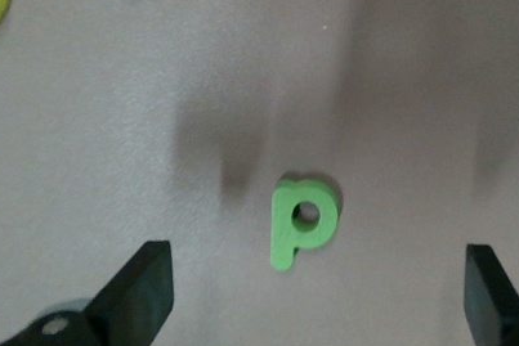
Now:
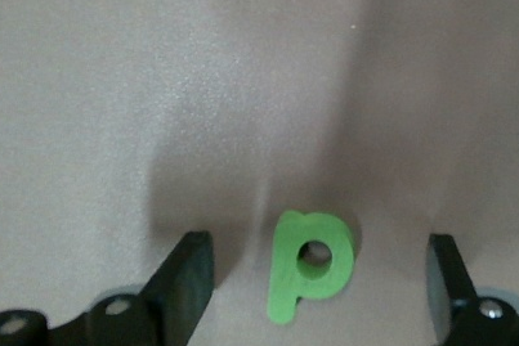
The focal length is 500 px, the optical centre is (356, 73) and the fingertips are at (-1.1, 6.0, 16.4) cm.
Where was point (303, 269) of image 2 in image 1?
[297, 225]
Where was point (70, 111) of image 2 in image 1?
[97, 111]
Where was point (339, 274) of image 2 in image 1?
[327, 227]
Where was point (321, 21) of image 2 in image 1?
[303, 24]
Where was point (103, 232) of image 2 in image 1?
[131, 208]
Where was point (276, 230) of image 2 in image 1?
[273, 195]
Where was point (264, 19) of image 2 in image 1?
[252, 26]
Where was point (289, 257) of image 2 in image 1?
[285, 216]
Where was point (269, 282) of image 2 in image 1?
[270, 238]
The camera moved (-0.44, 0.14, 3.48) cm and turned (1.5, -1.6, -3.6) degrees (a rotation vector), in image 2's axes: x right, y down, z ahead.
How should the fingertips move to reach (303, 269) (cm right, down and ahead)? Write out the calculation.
Match in image 1: (297, 225)
Lens distortion: small
With the camera's turn undone = (297, 225) rotated by (-1.5, 1.6, 3.6) degrees = (301, 235)
Disparity in y = 235 - 269 = -34 px
Pixels from centre = 235 - 73 = 162 px
Depth = (focal length * move down - pixels from centre * move ahead) / disparity = (500 * 0.14 - 162 * 3.48) / (-34) = (70 - 563.76) / (-34) = -493.76 / (-34) = 14.5 cm
Right of the camera = (x - centre x) * depth / focal length = (303 - 356) * 14.5 / 500 = -1.5 cm
Down from the camera = (y - centre y) * depth / focal length = (269 - 73) * 14.5 / 500 = 5.7 cm
From the fingertips = (right, down, depth) - fingertips = (-1.5, 5.7, 14.5) - (-1.1, 6.0, 16.4) = (-0.4, -0.3, -1.9) cm
Would closing now pinch that exact spot? yes
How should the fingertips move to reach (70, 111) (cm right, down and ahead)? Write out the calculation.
Match in image 1: (97, 111)
Lens distortion: small
With the camera's turn undone = (97, 111) rotated by (-1.5, 1.6, 3.6) degrees = (112, 108)
Disparity in x = 112 - 70 = 42 px
Pixels from centre = 112 - 356 = -244 px
Depth = (focal length * move right - pixels from centre * move ahead) / disparity = (500 * (-0.44) - (-244) * 3.48) / 42 = (-220 - (-849.12)) / 42 = 629.12 / 42 = 15.0 cm
Right of the camera = (x - centre x) * depth / focal length = (70 - 356) * 15.0 / 500 = -8.6 cm
Down from the camera = (y - centre y) * depth / focal length = (111 - 73) * 15.0 / 500 = 1.1 cm
From the fingertips = (right, down, depth) - fingertips = (-8.6, 1.1, 15.0) - (-1.1, 6.0, 16.4) = (-7.5, -4.9, -1.4) cm
Would closing now pinch that exact spot? no
